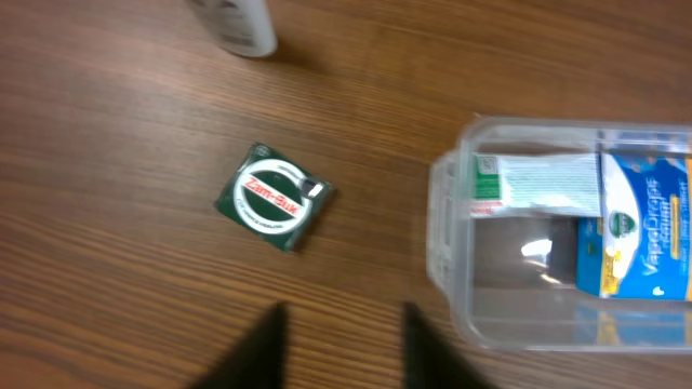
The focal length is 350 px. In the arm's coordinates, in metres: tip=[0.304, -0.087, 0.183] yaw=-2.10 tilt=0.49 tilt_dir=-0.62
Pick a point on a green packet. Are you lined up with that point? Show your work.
Green packet: pixel (273, 198)
Spot straight below the gripper: (334, 242)
Gap right in the picture: about -0.046 m
Gap up in the picture: about 0.036 m
Picture right, in the arm's axes = (cos(yaw), sin(yaw)) = (cos(-2.10), sin(-2.10)) = (-0.505, -0.863)
Picture up, in the arm's axes = (-sin(yaw), cos(yaw)) = (0.863, -0.505)
Move = gap right * picture right + gap up * picture up = -0.046 * (-0.505, -0.863) + 0.036 * (0.863, -0.505) = (0.054, 0.022) m
New position = tip + move = (0.304, -0.087) + (0.054, 0.022) = (0.358, -0.065) m
Length of the move = sqrt(0.054^2 + 0.022^2) = 0.058 m
Lined up (within 0.02 m)? 0.058 >= 0.02, so no
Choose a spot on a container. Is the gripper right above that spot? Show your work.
Container: pixel (501, 259)
Spot straight below the gripper: (334, 242)
Gap right in the picture: about 0.143 m
Gap up in the picture: about -0.014 m
Picture right, in the arm's axes = (cos(yaw), sin(yaw)) = (cos(-2.10), sin(-2.10)) = (-0.505, -0.863)
Picture up, in the arm's axes = (-sin(yaw), cos(yaw)) = (0.863, -0.505)
Move = gap right * picture right + gap up * picture up = 0.143 * (-0.505, -0.863) + (-0.014) * (0.863, -0.505) = (-0.084, -0.116) m
New position = tip + move = (0.304, -0.087) + (-0.084, -0.116) = (0.220, -0.203) m
Length of the move = sqrt((-0.084)^2 + (-0.116)^2) = 0.143 m
Lined up (within 0.02 m)? 0.143 >= 0.02, so no
